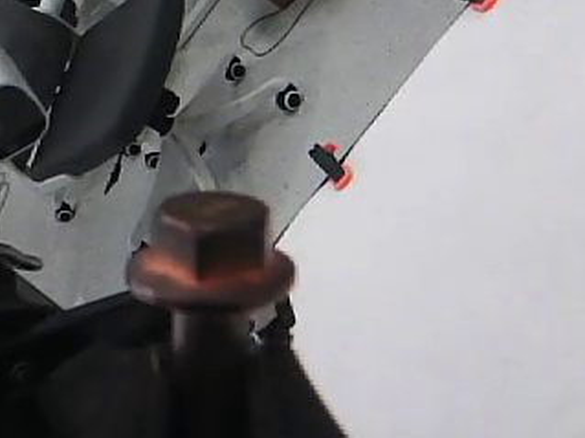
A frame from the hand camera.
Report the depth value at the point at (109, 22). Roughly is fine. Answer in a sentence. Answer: The depth of the point at (109, 22) is 2.43 m.
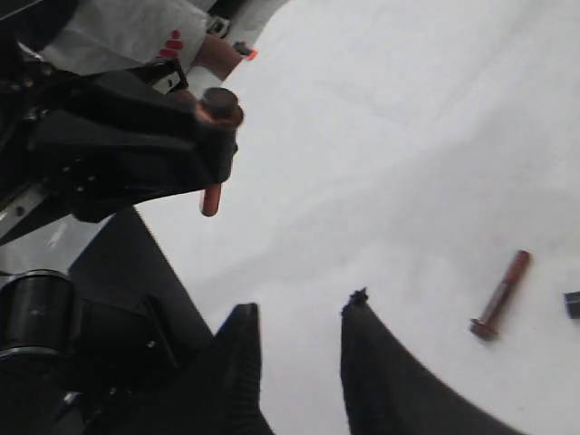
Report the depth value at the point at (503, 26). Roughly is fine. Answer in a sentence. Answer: The depth of the point at (503, 26) is 0.45 m.
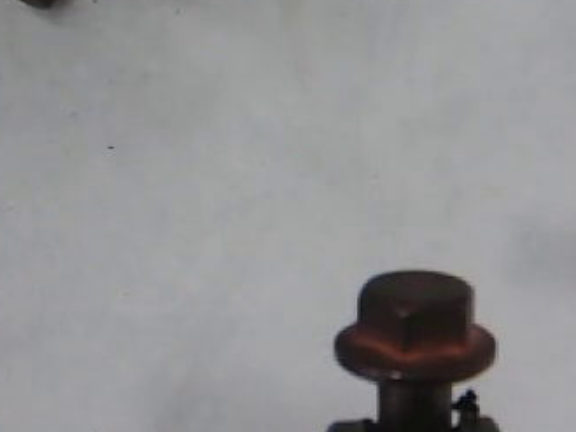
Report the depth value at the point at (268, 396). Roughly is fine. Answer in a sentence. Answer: The depth of the point at (268, 396) is 0.32 m.
